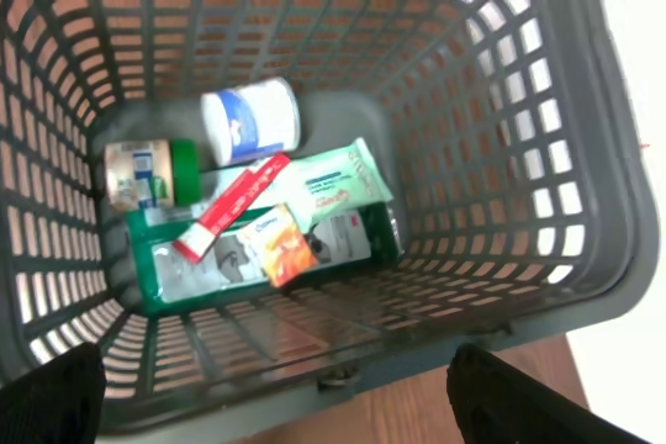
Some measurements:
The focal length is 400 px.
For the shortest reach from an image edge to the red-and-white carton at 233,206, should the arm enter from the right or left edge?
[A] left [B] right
A
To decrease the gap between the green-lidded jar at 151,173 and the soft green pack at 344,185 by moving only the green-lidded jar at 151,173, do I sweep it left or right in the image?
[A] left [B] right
B
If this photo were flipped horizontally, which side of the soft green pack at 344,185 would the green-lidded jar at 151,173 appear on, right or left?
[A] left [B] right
B
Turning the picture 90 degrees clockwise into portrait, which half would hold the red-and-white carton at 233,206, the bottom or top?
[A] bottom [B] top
B
